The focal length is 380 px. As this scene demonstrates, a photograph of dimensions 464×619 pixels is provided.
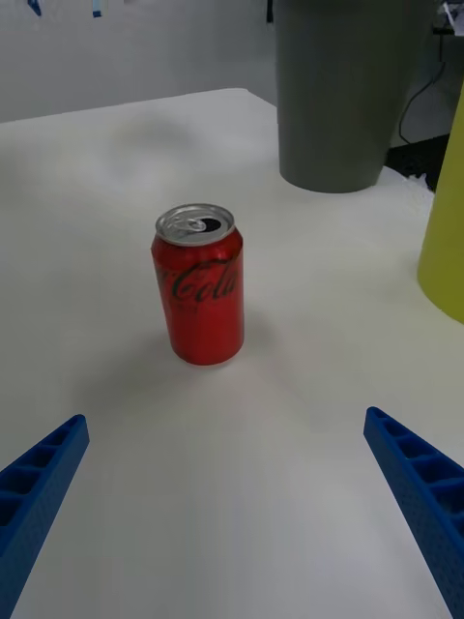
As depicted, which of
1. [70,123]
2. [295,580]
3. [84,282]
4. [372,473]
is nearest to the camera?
[295,580]

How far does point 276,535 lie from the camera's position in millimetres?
227

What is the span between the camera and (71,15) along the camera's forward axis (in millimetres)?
1343

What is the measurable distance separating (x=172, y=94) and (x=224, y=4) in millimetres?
393

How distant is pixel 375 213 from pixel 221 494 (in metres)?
0.416

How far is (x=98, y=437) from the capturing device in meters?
0.275

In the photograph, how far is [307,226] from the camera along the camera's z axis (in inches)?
19.26

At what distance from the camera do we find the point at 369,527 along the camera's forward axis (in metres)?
0.229

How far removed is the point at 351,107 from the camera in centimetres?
46.7

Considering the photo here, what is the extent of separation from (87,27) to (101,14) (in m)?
0.069

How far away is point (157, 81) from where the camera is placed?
1.587 meters

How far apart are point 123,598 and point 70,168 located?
638mm

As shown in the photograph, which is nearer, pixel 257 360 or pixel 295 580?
pixel 295 580

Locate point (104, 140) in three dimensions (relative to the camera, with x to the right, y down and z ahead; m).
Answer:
(-0.244, -0.340, 0.747)

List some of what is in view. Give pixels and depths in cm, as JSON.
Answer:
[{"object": "can", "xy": [199, 284], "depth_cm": 26.0}]

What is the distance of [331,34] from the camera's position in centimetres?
41.5

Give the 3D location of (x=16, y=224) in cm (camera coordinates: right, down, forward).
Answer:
(-28.7, -11.9, 51.2)

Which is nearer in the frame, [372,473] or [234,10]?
[372,473]
